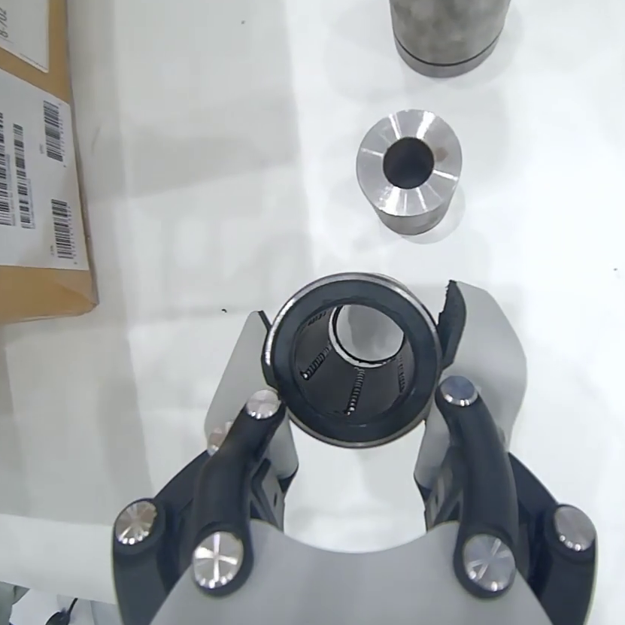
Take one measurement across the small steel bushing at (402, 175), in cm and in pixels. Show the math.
Physical size ≈ 3.7 cm
Opposite edges: (365, 194), (459, 147)
Size in the image = √((459 - 365)² + (194 - 147)²) = 105 px
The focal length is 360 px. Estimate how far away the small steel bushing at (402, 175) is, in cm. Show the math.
Distance from the camera = focal length · physical size / size in the image = 360 · 3.7 / 105 = 12.7 cm
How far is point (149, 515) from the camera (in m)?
0.07
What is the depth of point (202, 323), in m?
0.20
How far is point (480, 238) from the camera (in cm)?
17.0
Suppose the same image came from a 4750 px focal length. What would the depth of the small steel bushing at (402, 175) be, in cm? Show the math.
Distance from the camera = focal length · physical size / size in the image = 4750 · 3.7 / 105 = 167.4 cm
